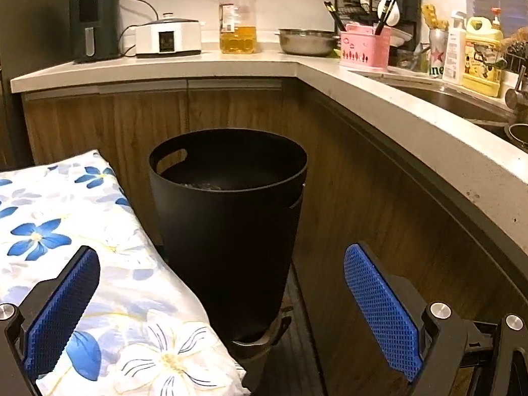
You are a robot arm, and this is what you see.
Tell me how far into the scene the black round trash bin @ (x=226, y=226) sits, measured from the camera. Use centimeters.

35.2 centimeters

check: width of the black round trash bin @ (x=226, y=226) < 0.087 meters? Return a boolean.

false

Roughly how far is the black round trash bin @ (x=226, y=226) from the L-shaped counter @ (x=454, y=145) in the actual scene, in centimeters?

26.6 centimeters

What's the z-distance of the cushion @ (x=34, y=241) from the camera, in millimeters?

346 millimeters

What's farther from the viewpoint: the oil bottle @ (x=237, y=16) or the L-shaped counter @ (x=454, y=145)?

the oil bottle

